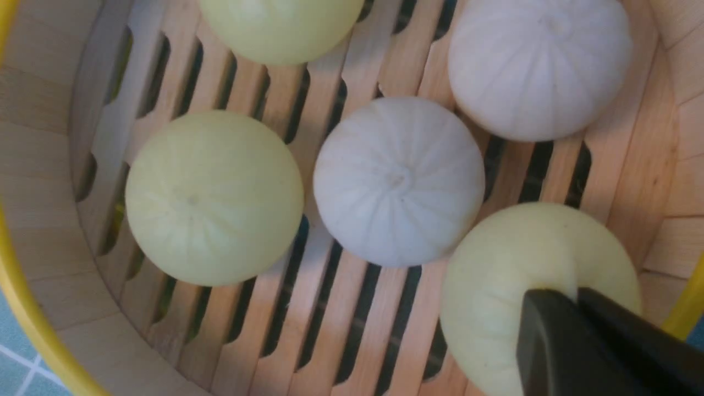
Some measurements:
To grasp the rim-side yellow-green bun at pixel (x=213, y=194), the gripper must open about 5.2 cm.
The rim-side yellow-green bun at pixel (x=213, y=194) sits 14.1 cm from the camera.
